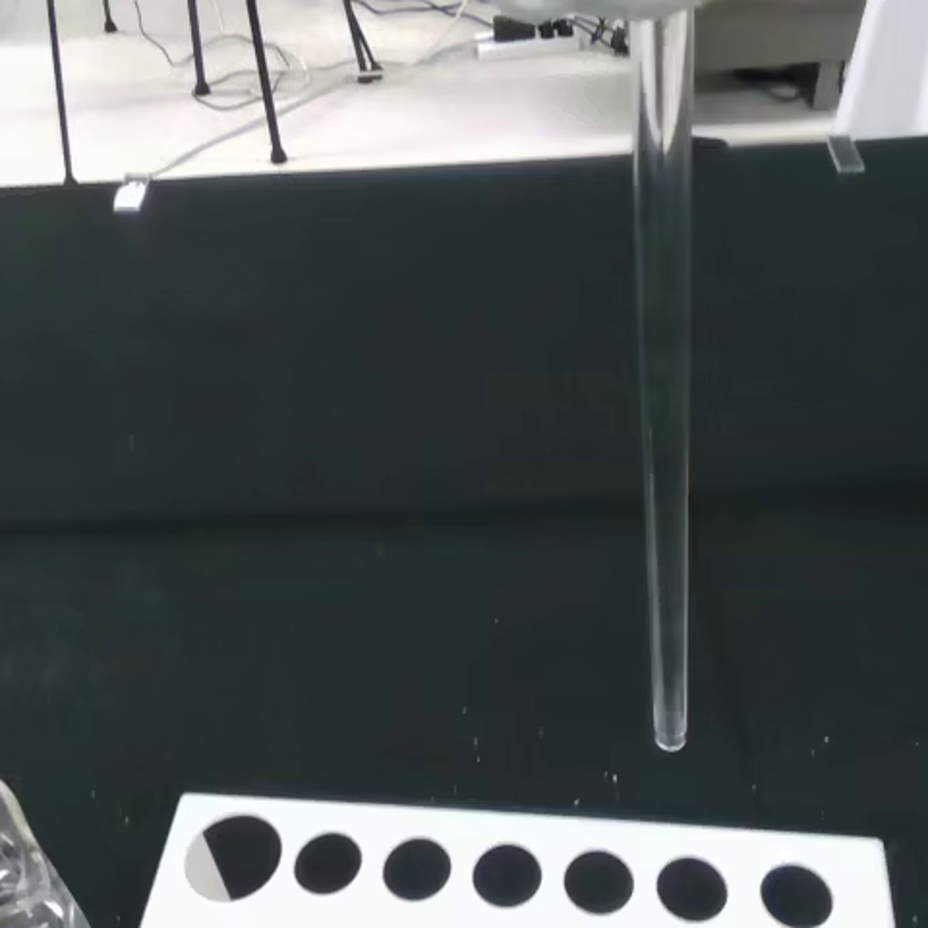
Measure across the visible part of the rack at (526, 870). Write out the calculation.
Real size ≈ 23.0 cm
Edge pixels: (161, 861), (884, 861)
Size in pixels = 884 − 161 = 723 px
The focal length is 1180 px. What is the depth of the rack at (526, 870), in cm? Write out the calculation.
Distance = focal length × real size / size in pixels = 1180 × 23.0 / 723 = 37.5 cm
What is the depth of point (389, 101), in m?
2.514
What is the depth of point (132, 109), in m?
2.558
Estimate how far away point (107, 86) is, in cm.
264.3
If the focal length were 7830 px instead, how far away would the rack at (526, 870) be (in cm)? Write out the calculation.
Distance = focal length × real size / size in pixels = 7830 × 23.0 / 723 = 249.1 cm
